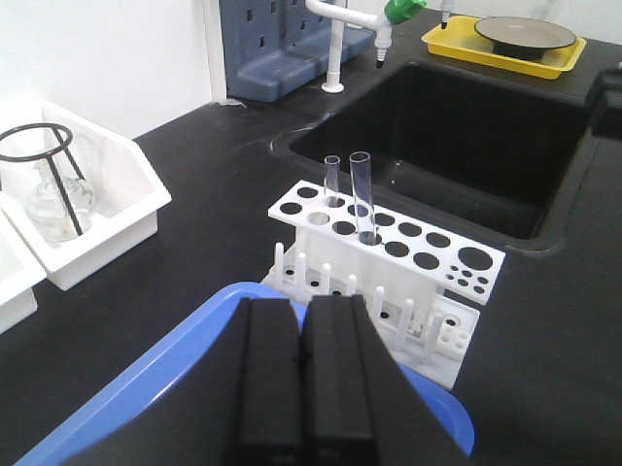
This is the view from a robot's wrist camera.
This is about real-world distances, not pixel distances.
1. Give me the direct distance from the point at (481,229) to the point at (469,35). Tell me briefly.
I get 740 mm.
2. Camera distance of the point at (54,279)? Tell me briefly.
519 mm or so.
3. how far away is the point at (483,363) from the point at (284,403)
Tell me briefly.
Just about 439 mm.
4. What distance separates the point at (469,35) from the camera? Tell me briefly.
I'd estimate 1175 mm.
